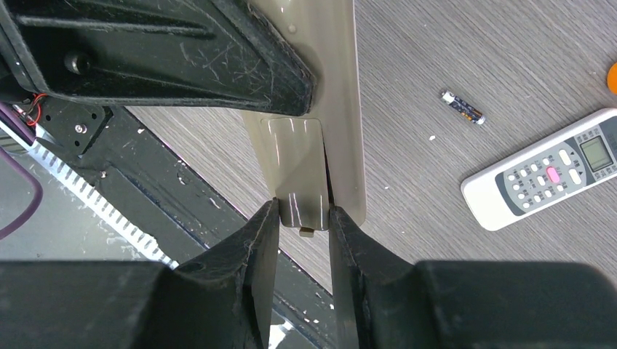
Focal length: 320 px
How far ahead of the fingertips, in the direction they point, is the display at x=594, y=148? 0.096 m.
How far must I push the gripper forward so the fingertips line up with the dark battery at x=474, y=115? 0.128 m.
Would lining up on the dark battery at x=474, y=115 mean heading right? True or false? True.
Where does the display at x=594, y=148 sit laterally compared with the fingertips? Right 0.234 m.
